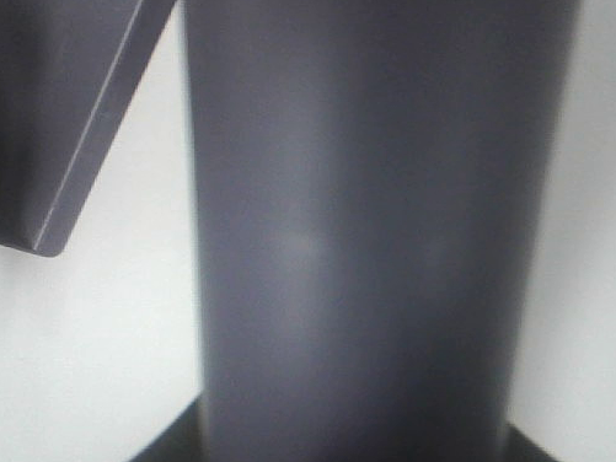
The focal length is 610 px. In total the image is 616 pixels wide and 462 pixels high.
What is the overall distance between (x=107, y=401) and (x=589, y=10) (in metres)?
0.255

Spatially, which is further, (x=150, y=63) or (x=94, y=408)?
(x=94, y=408)

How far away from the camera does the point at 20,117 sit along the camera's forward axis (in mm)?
251

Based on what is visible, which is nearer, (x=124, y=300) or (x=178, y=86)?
(x=178, y=86)

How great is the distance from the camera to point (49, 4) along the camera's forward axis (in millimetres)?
235

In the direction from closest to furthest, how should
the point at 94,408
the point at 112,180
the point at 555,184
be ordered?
the point at 555,184 < the point at 112,180 < the point at 94,408

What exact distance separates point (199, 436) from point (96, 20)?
0.194 m

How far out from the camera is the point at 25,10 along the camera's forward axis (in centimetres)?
23.7

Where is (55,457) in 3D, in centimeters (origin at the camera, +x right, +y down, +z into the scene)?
(-12.2, 11.0, 30.6)

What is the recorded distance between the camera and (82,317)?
10.91 inches

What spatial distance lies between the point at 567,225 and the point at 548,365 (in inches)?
2.32

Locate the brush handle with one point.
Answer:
[365, 251]

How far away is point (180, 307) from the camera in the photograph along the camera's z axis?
0.267m

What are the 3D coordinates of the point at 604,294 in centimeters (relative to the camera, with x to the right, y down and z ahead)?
(11.3, 2.4, 23.3)

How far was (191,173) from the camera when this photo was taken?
0.808 ft

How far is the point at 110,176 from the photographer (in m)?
0.253

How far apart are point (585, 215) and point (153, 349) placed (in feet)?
0.616

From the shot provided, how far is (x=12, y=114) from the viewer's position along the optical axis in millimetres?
251
